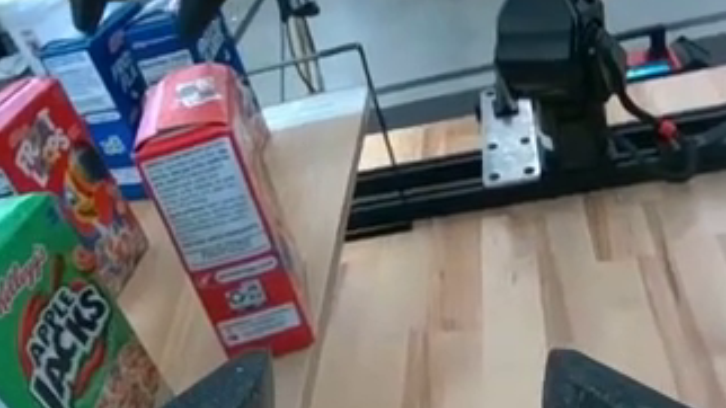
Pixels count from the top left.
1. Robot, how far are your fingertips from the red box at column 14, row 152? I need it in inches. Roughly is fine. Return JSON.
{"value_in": 13}
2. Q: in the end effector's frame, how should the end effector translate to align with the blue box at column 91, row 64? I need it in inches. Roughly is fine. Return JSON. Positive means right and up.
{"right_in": -7, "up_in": 0}
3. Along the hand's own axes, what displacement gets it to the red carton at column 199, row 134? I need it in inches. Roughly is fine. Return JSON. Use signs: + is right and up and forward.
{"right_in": -3, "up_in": 0, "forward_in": 7}
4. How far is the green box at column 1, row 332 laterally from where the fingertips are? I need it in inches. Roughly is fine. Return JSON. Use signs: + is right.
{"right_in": -5}
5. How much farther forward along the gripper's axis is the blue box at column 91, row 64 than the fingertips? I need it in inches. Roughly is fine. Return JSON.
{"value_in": 15}
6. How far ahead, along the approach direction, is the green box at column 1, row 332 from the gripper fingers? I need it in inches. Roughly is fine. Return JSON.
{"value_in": 5}
